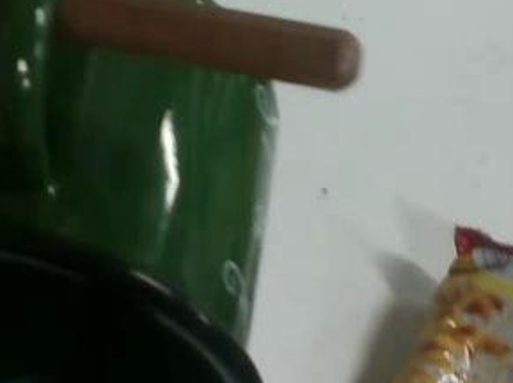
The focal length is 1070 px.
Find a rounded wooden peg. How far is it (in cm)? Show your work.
Position in the image: (205, 36)
Endpoints: (61, 9), (361, 65)
Size in pixels = √((361 - 61)² + (65 - 9)²) = 305 px
Physical size ≈ 4.6 cm
Distance = focal length · physical size / size in pixels = 1070 · 4.6 / 305 = 16.1 cm
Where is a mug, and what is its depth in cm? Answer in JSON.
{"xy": [132, 149], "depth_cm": 18.2}
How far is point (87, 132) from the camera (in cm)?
18.0
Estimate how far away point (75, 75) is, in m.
0.18
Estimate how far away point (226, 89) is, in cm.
20.2
